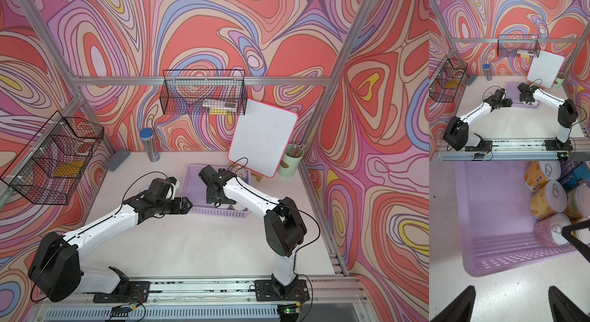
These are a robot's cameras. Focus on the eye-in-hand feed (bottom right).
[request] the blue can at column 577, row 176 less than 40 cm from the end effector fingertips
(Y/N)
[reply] Y
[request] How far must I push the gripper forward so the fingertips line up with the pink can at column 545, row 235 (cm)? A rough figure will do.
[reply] 14
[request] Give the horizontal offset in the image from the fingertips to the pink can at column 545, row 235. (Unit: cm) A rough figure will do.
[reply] 8 right
